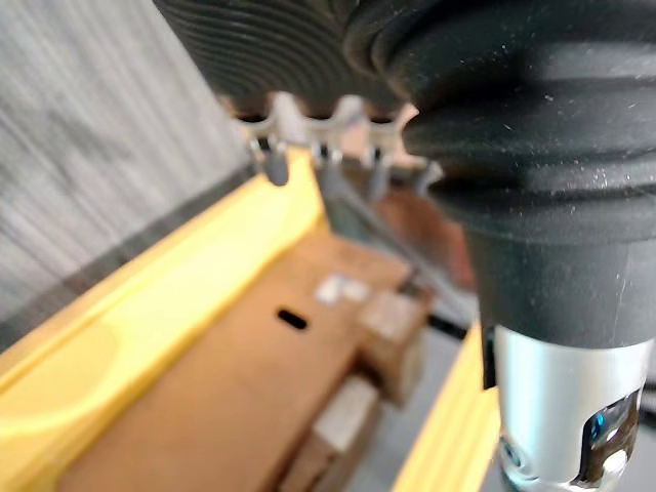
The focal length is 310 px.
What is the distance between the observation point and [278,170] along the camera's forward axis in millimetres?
141

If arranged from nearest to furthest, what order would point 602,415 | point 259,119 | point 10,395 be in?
point 602,415
point 259,119
point 10,395

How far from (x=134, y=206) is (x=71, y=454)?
0.435 m

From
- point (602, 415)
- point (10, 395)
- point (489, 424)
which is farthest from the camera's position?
point (10, 395)

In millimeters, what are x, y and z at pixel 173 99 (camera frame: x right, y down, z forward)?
(-327, -311, 627)

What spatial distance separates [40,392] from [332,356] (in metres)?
0.408

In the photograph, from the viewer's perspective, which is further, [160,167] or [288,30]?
[160,167]

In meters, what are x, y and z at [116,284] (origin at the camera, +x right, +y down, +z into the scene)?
(-0.342, 0.045, 0.484)

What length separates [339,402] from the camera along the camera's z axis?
0.489 m

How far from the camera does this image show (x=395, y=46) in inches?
2.26

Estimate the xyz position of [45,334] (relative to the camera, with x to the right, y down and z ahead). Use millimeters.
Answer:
(-404, 110, 431)

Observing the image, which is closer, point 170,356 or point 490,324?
point 490,324

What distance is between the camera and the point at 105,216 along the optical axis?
1.955ft

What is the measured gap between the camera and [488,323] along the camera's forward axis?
6.8cm

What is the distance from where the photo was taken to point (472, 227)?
0.196 ft

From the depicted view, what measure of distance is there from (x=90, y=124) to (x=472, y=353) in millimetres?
684

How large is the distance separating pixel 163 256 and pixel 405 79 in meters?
0.545

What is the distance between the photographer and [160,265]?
1.667ft

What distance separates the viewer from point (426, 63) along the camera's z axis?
0.054 metres

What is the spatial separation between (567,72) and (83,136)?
0.698 meters

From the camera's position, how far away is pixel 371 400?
19.48 inches

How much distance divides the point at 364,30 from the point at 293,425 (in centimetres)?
49.4

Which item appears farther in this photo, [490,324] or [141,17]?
[141,17]
